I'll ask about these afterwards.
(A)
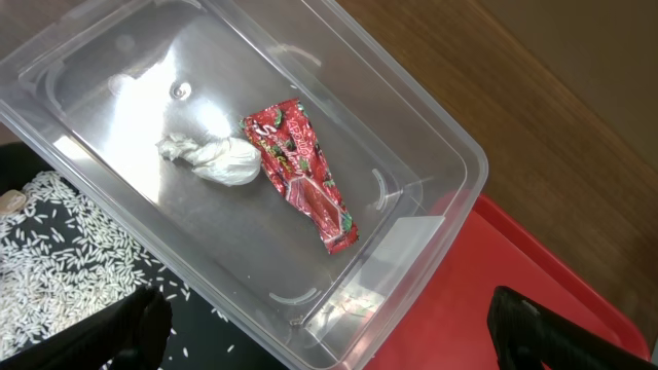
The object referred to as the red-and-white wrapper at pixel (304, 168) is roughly 0.136 metres long.
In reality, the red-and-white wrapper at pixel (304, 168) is 0.045 metres wide.
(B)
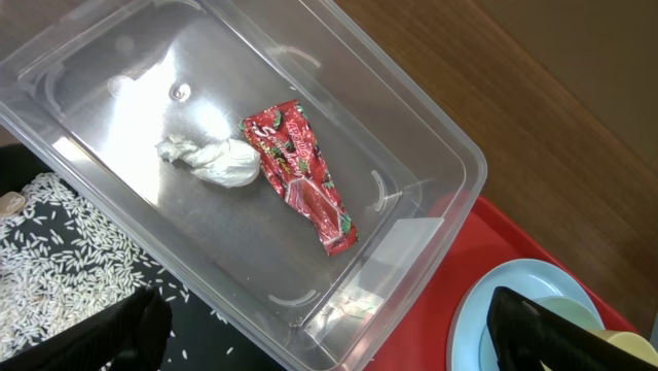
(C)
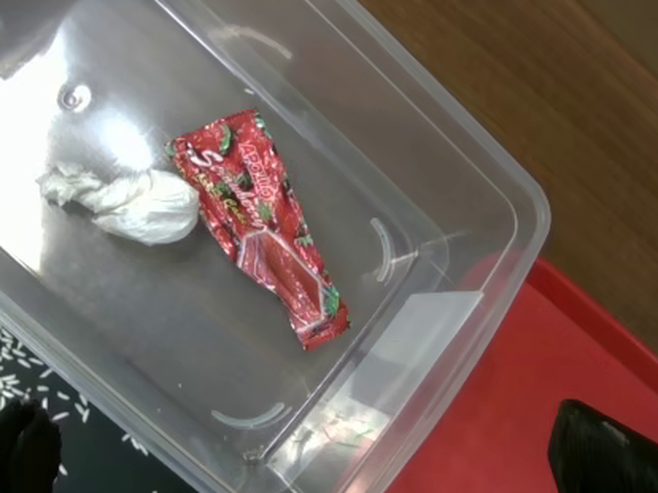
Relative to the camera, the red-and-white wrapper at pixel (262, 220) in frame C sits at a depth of 0.283 metres.
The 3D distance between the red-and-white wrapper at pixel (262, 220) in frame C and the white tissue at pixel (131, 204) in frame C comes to 0.071 metres.
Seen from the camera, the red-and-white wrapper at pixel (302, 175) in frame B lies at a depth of 0.283 metres.
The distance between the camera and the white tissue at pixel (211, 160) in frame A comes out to 0.247 metres.
